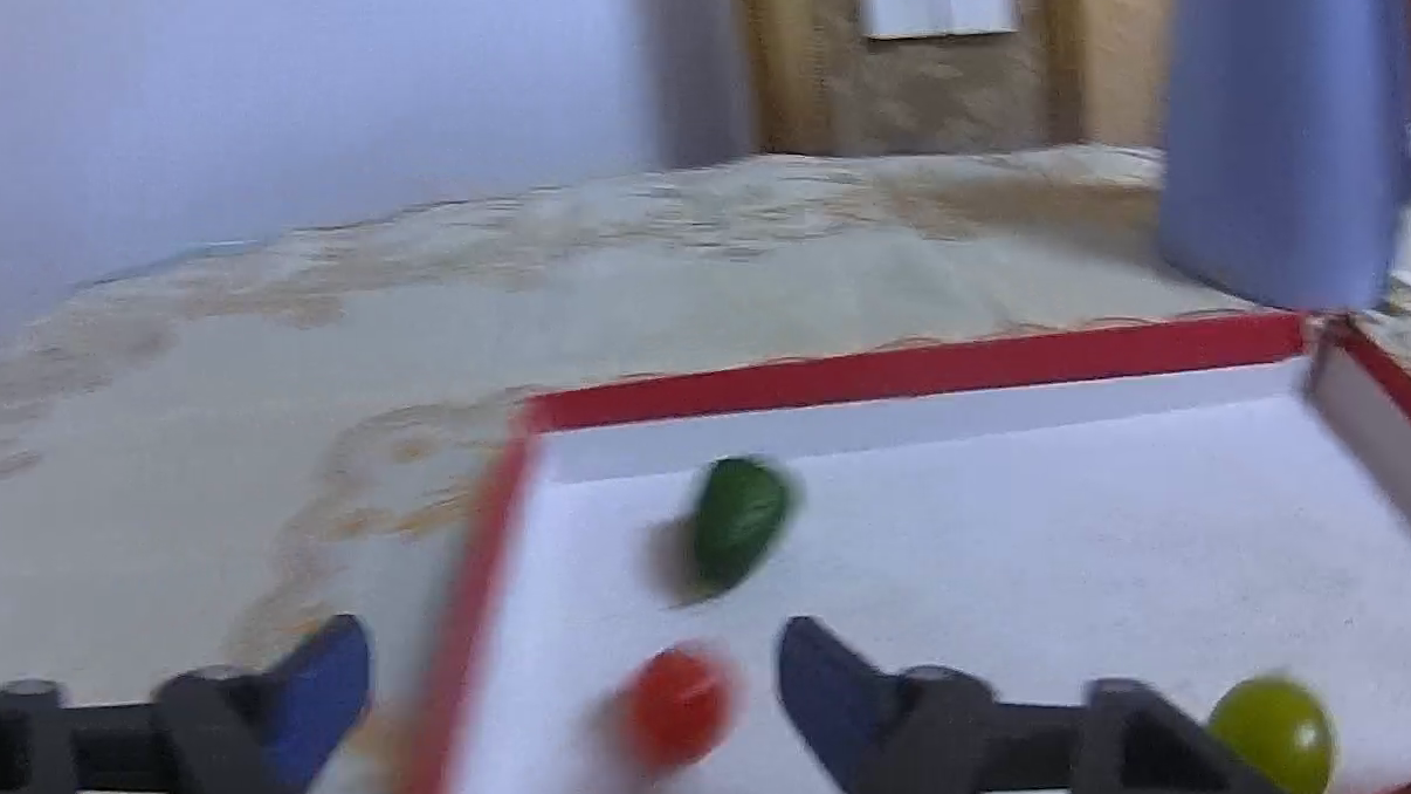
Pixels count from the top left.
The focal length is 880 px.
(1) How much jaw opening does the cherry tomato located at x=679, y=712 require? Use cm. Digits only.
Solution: 2.7
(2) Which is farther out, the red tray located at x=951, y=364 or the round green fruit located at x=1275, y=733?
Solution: red tray
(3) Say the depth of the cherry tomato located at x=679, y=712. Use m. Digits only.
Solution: 0.192
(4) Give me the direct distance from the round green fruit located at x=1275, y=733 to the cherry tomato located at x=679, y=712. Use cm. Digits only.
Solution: 13.8
